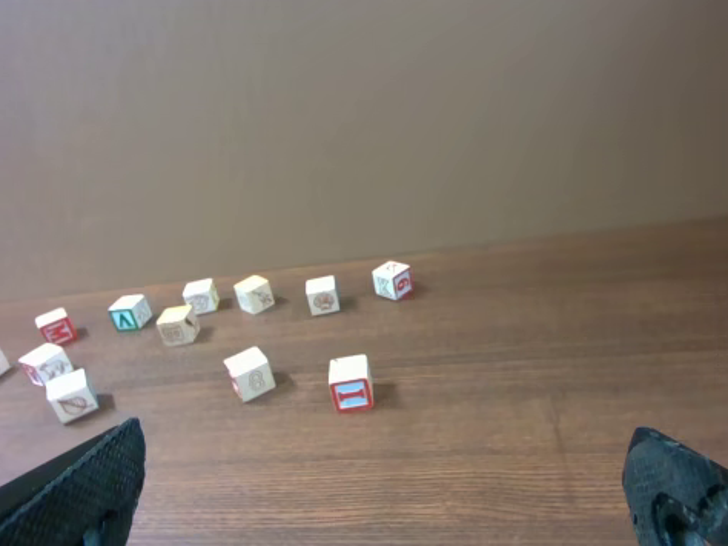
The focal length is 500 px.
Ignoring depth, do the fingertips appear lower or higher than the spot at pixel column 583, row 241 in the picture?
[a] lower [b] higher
[a]
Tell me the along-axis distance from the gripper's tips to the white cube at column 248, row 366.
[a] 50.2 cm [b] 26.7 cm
[b]
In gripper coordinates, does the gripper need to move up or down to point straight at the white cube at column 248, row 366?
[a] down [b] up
[a]
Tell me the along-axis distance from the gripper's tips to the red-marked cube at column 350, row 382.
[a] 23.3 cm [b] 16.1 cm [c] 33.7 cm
[a]
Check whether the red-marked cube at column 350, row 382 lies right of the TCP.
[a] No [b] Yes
[a]
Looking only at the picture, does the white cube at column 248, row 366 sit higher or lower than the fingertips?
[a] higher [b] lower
[a]
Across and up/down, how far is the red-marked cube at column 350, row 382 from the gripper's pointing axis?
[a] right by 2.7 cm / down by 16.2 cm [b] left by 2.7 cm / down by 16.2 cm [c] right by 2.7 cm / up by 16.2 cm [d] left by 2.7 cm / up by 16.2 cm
[b]
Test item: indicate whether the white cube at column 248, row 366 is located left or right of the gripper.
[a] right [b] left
[b]
